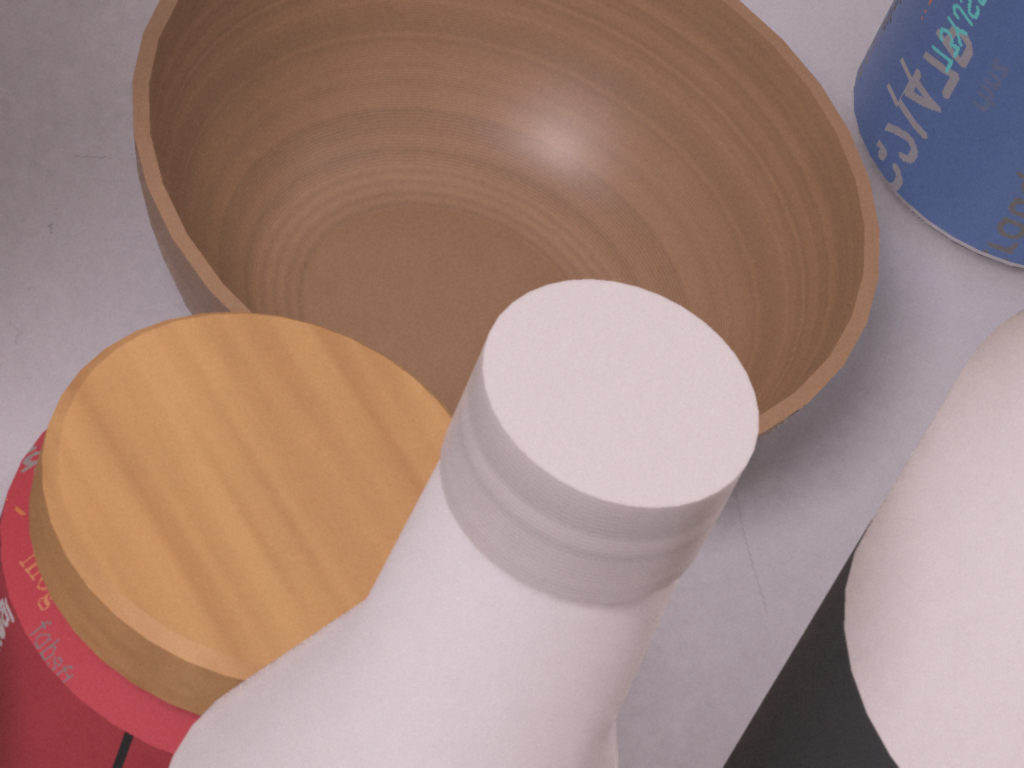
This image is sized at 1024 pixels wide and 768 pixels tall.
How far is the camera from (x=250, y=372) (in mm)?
521

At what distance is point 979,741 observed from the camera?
429 millimetres

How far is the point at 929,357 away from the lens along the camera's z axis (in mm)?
706

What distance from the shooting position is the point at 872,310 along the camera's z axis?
71.0cm

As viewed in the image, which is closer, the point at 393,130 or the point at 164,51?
the point at 164,51

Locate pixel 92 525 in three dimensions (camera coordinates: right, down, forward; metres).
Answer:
(-0.060, 0.020, 0.495)

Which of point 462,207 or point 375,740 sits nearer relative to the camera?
point 375,740

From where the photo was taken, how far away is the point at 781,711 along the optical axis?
18.74 inches

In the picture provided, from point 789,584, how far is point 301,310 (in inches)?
4.18

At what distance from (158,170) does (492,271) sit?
94mm

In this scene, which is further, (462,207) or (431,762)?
(462,207)

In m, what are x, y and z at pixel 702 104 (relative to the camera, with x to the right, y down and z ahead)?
(0.038, -0.055, 0.686)

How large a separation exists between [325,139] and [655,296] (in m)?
0.319

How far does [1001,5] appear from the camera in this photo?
2.247 ft

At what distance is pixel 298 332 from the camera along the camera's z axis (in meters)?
0.528

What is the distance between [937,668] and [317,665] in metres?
0.081

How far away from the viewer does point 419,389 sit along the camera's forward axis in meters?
0.528
